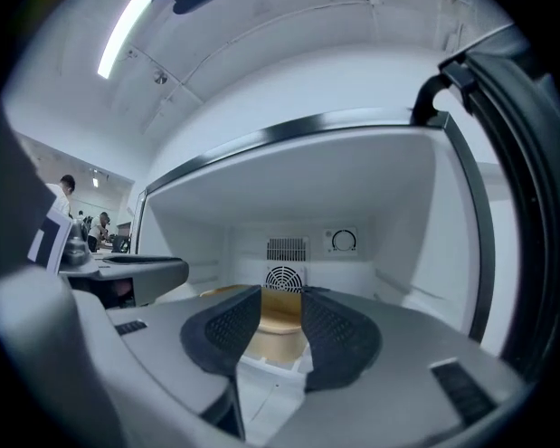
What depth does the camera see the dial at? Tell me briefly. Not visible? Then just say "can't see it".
That's 253 millimeters.
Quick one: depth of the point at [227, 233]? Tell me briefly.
The camera is 361 millimeters from the point at [227, 233].
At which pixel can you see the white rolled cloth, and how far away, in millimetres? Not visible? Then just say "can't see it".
can't see it
